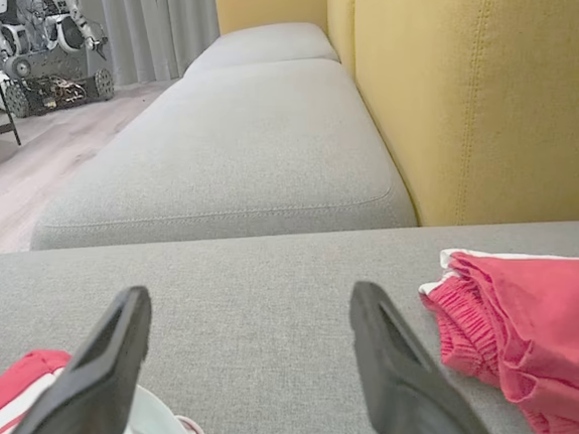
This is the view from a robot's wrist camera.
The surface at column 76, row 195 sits 28.7 inches from the camera.
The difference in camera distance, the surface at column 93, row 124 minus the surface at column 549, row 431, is 98.3 inches.
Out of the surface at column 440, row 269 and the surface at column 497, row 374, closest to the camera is the surface at column 497, row 374.
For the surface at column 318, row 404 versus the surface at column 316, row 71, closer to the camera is the surface at column 318, row 404.
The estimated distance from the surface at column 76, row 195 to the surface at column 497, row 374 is 25.2 inches.
